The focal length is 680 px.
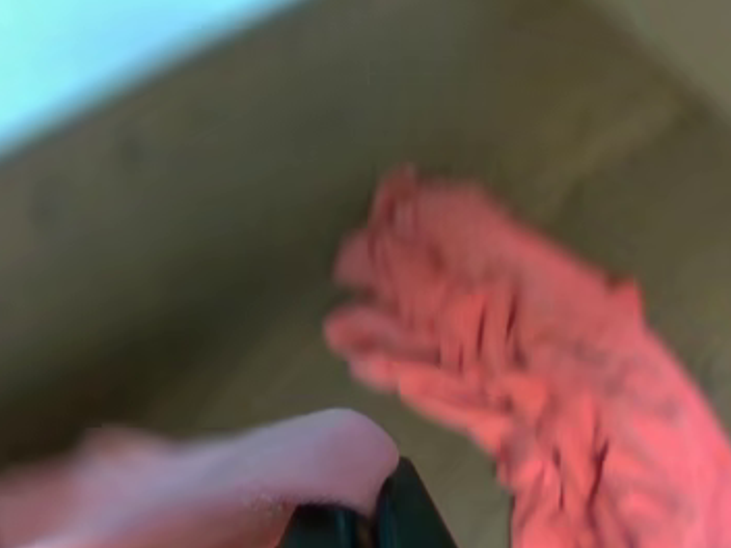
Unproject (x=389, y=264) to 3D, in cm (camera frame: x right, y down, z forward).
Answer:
(1.7, -0.7, 49.1)

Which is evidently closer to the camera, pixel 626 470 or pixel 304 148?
pixel 626 470

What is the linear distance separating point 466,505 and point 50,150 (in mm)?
478

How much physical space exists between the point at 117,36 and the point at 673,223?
0.508m

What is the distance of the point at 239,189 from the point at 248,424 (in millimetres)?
205

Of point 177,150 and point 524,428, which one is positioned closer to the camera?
point 524,428

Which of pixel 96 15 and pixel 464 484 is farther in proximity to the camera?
pixel 96 15

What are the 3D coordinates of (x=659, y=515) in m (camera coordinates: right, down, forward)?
(0.181, 0.149, 0.415)

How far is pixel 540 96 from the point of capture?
606mm

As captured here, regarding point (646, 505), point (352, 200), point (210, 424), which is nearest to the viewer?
point (646, 505)

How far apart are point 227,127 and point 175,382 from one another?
0.239 meters

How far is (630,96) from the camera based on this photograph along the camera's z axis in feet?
1.968

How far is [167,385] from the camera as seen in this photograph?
0.519 meters

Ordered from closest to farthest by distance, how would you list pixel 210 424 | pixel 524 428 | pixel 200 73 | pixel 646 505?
pixel 646 505
pixel 524 428
pixel 210 424
pixel 200 73

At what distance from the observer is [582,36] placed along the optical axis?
0.633m

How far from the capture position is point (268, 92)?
0.629m

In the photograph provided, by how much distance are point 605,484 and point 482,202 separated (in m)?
0.224

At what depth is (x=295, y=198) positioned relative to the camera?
1.903 feet

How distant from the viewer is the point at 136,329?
0.541 metres

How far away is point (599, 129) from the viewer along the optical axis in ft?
1.931

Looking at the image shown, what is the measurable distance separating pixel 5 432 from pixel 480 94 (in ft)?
1.594

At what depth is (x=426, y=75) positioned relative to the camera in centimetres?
62.5

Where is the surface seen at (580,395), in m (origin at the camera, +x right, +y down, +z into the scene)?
(0.138, 0.078, 0.433)
